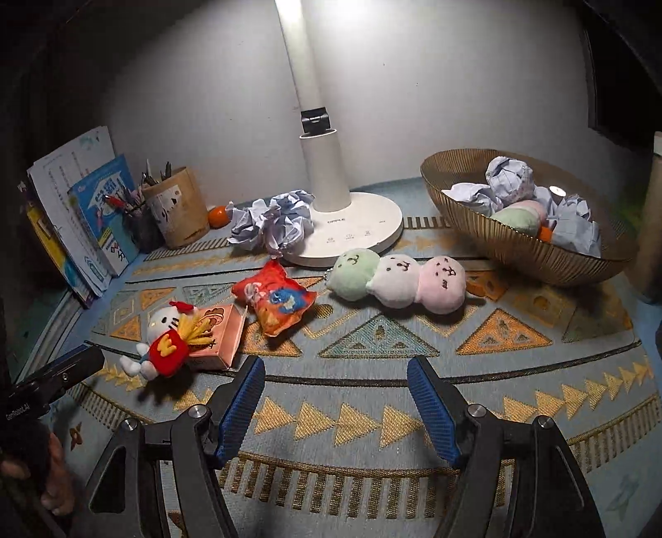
[request] Give a pixel on a tan pen holder, and its distance along the optical axis in inches.
[reply] (178, 207), 13 in
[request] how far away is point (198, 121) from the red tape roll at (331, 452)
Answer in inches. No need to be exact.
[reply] No red tape roll visible.
[request] What's the distance from my viewpoint to the patterned mat at (372, 397)? Answer in inches. No need to be exact.
[reply] Approx. 6 in.
[request] Give the 3D distance separating the pink box at (219, 339) and point (360, 125). Answer in inches. No need to be exact.
[reply] Approx. 12 in.
